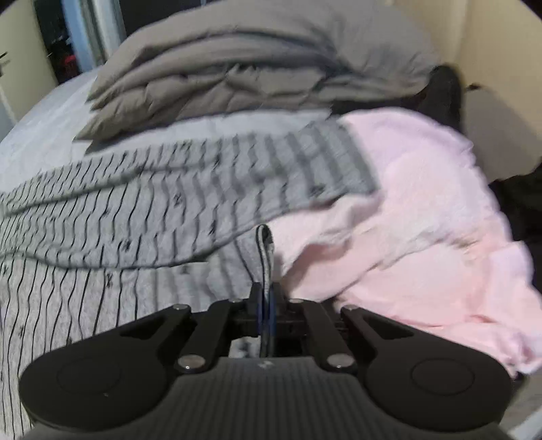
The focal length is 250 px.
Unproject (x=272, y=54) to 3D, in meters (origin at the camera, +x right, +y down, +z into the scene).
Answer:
(0.010, -0.364, 0.442)

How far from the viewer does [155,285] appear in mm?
254

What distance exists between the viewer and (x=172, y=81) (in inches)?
16.43

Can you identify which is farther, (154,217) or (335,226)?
(154,217)

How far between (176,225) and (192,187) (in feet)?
0.242

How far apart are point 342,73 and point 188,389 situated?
65.2 cm

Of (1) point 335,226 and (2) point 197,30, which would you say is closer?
(1) point 335,226

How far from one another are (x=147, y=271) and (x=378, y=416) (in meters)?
0.279

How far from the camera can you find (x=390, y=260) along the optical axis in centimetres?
18.3

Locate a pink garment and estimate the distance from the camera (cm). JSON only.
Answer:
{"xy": [423, 220], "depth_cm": 19.5}

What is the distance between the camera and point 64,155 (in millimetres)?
441

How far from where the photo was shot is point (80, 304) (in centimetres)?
23.2

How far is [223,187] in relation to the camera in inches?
13.64

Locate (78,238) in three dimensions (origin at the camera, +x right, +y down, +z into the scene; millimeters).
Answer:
(-283, 17, 302)

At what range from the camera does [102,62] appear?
2.411 meters

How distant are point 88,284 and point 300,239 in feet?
0.853

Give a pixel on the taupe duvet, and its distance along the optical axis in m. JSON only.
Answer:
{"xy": [237, 68], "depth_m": 0.439}

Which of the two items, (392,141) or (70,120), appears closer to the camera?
(392,141)

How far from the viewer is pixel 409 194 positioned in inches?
8.59
